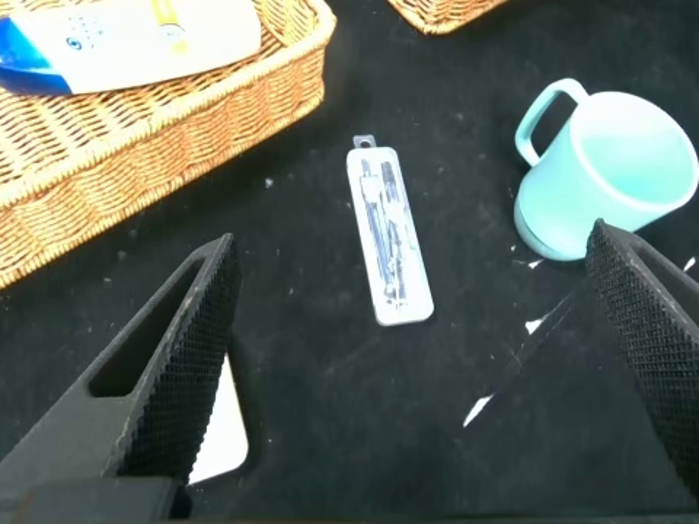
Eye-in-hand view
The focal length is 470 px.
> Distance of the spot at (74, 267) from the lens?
28.6 centimeters.
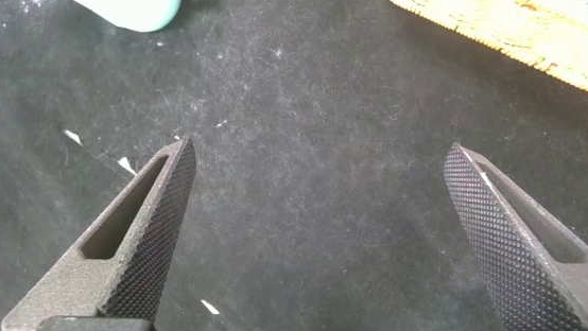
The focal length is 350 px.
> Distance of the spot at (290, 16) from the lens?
27.6 centimeters.
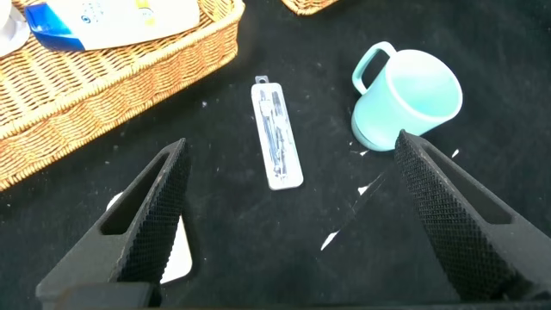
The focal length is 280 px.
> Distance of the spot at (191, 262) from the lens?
24.3 centimeters.
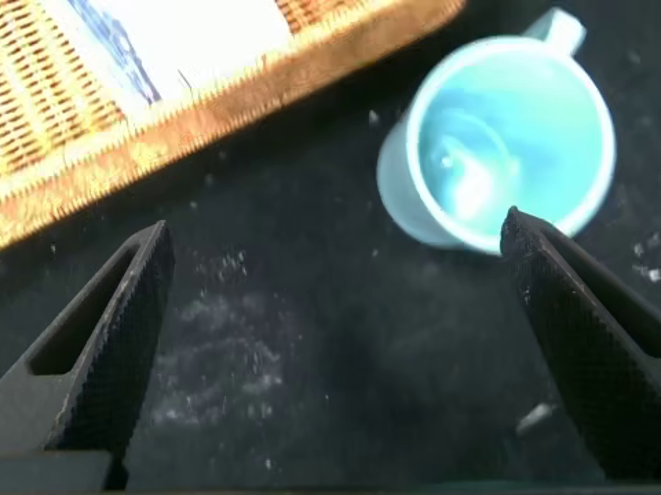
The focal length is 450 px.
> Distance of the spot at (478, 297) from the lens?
26.7 centimeters.
